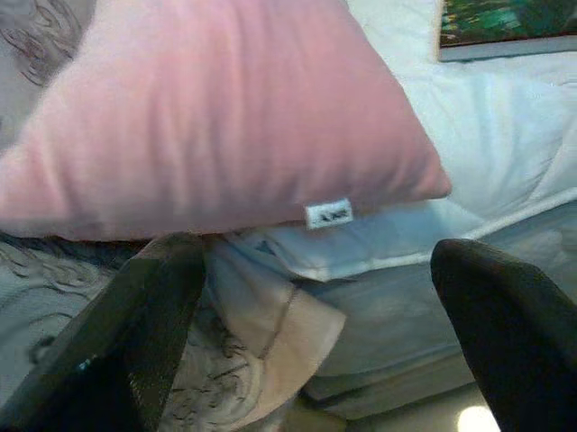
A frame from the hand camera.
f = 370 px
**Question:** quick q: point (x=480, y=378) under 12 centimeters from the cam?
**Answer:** yep

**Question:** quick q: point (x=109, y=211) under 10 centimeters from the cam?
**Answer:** nope

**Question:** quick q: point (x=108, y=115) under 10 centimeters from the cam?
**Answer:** nope

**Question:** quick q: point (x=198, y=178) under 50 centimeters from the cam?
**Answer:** yep

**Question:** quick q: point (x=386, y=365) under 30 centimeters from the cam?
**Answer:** nope

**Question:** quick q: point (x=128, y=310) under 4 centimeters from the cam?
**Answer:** nope

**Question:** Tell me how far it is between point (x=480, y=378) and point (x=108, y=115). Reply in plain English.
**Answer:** I'd say 20.4 centimeters.

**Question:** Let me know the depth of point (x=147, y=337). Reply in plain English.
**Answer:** 6.6 centimeters.

